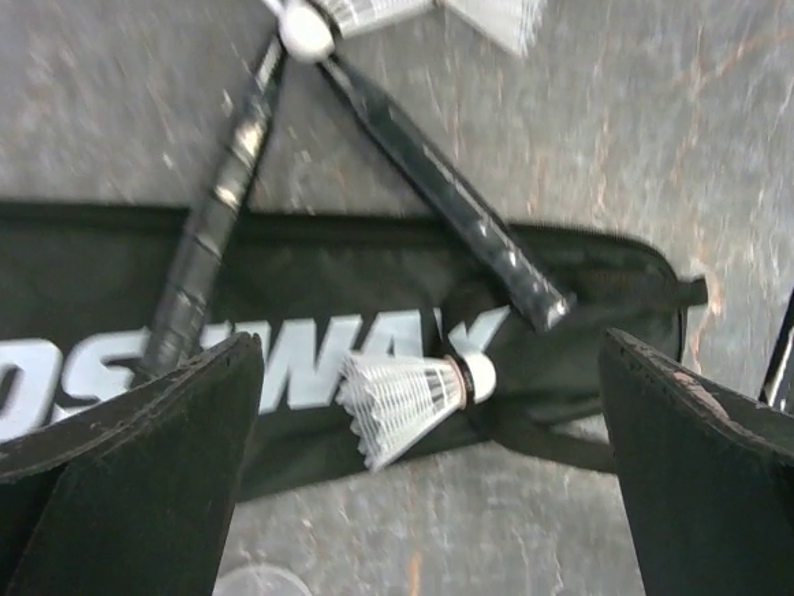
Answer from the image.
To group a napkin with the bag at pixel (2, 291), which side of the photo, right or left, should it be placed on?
left
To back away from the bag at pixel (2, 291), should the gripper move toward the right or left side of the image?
right
